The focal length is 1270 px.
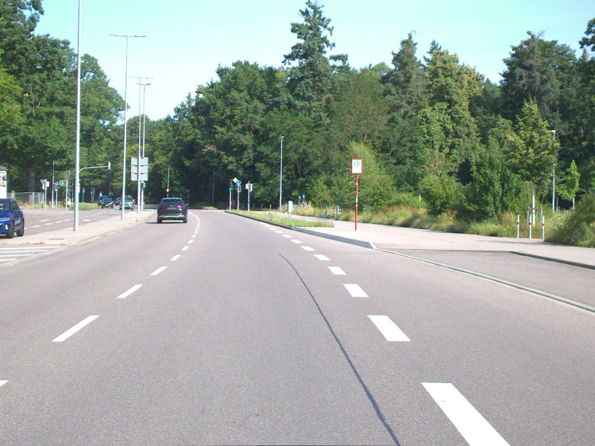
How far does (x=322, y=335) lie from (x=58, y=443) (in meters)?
6.31

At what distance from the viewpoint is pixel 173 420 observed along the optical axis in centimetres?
864

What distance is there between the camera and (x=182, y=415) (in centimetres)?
881

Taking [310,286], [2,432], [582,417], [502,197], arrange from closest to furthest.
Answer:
[2,432]
[582,417]
[310,286]
[502,197]

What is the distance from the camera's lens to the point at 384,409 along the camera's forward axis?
9.13m

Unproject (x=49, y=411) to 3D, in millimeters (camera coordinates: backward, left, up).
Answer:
(-8951, 1744, -1319)

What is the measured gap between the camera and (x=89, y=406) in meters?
9.20

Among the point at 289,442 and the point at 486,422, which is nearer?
the point at 289,442

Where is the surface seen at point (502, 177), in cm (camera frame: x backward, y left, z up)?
(-6070, -975, 217)

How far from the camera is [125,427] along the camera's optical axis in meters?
8.33

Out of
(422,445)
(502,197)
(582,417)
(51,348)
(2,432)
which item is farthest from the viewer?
(502,197)

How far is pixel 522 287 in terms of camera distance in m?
21.2

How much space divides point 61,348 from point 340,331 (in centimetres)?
322

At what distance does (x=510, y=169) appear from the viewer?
201ft

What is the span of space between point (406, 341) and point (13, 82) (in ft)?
215

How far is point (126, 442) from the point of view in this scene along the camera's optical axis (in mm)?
7870

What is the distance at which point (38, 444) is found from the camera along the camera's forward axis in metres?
7.83

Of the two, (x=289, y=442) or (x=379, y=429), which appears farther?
(x=379, y=429)

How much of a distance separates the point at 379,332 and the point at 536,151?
42.1 meters

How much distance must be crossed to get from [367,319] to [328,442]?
765cm

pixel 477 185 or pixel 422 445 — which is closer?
pixel 422 445

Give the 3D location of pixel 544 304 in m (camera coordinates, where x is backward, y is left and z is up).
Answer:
(-18.08, -3.50, -1.15)

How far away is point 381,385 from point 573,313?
24.0 feet
